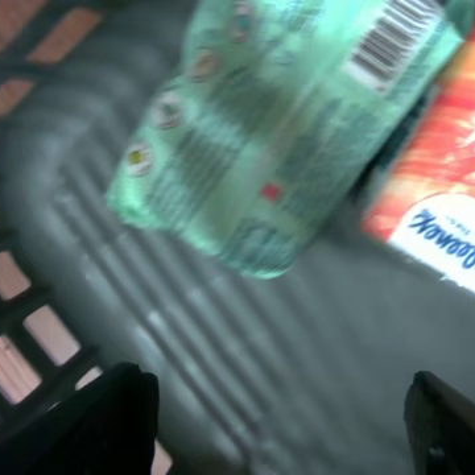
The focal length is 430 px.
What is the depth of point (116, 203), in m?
0.155
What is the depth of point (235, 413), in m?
0.213
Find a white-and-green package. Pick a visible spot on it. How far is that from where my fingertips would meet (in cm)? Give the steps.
Where the fingertips would meet: at (273, 390), depth ~ 9.5 cm
White-and-green package: at (309, 71), depth ~ 12.8 cm
Ahead = object depth - fingertip depth = 12.8 - 9.5 = 3.3 cm
Right of the fingertips ~ 1.0 cm
Down from the fingertips ~ -8.3 cm
Straight-line distance = sqrt(ahead**2 + right**2 + down**2) = sqrt(3.3**2 + 1.0**2 + (-8.3)**2) = 9.0 cm
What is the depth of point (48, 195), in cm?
18.9
